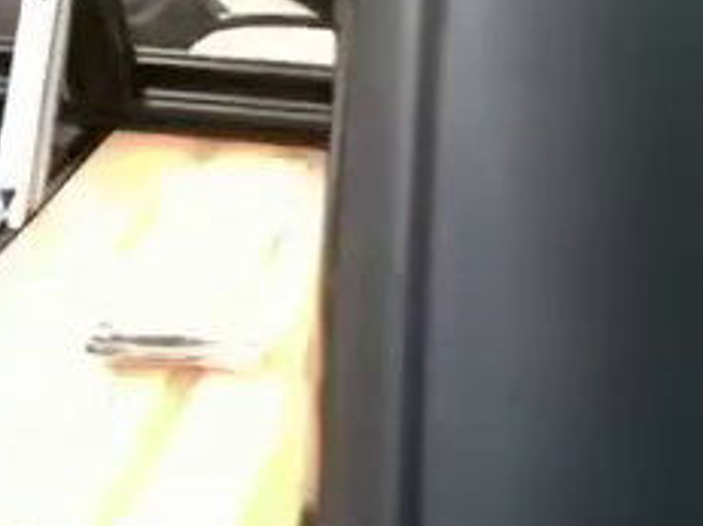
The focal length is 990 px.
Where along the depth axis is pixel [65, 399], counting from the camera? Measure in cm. 45.5 cm.
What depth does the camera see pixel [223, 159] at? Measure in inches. 24.3 in.
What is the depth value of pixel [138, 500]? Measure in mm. 404 mm.
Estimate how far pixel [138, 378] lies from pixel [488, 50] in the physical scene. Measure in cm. 42.4 cm.
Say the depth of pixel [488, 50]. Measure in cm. 5.6 cm.
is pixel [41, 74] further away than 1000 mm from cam No.
